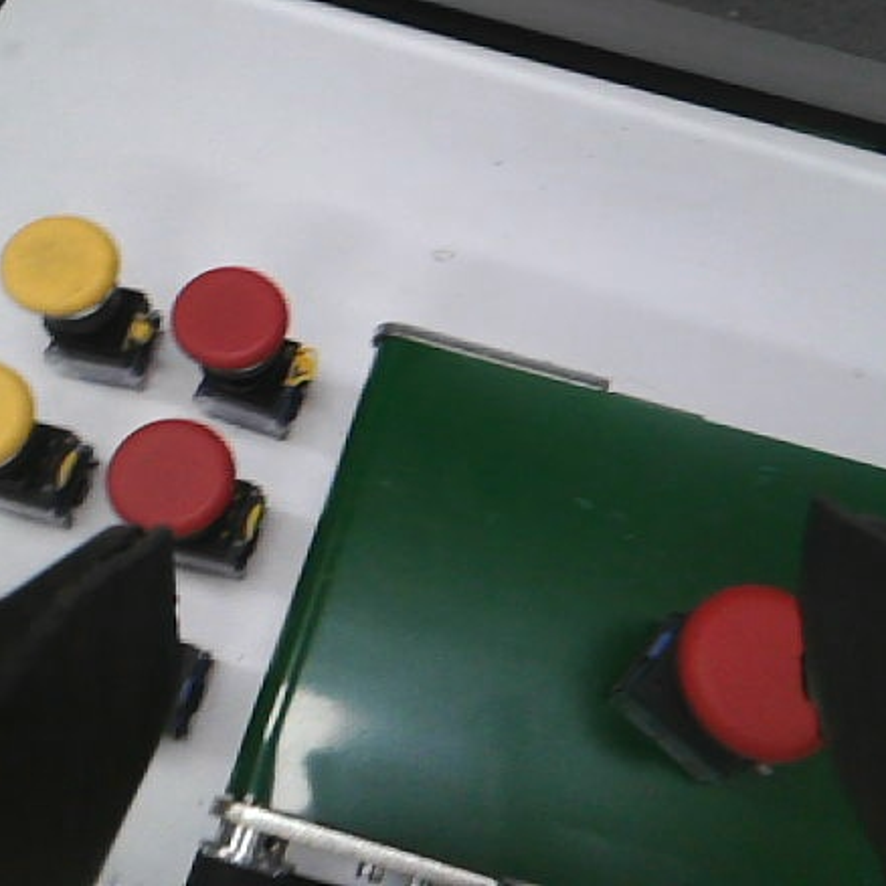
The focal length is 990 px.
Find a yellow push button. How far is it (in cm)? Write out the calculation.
Location: (59, 268)
Edge pixels: (1, 267), (118, 267)
Span in pixels = 118 - 1 = 117 px
Physical span ≈ 3.6 cm
Depth = focal length · physical span / span in pixels = 990 · 3.6 / 117 = 30.5 cm
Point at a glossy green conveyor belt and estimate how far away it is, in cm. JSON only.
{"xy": [516, 522], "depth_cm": 30.8}
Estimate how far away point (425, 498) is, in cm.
30.8
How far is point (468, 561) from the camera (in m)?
0.30
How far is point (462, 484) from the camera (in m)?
0.31
